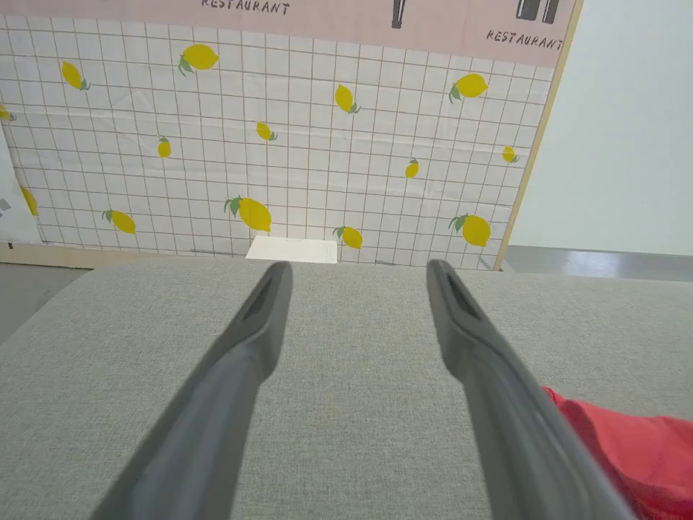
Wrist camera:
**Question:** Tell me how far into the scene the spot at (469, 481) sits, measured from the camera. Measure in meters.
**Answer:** 0.216 meters.

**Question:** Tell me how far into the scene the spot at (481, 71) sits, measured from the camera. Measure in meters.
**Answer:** 0.770 meters.

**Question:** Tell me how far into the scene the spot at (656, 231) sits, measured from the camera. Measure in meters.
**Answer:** 1.191 meters.

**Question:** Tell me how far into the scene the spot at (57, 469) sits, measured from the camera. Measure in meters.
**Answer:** 0.207 meters.

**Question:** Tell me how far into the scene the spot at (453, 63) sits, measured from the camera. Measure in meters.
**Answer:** 0.759 meters.

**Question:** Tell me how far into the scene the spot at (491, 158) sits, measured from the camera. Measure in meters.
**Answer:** 0.866 meters.

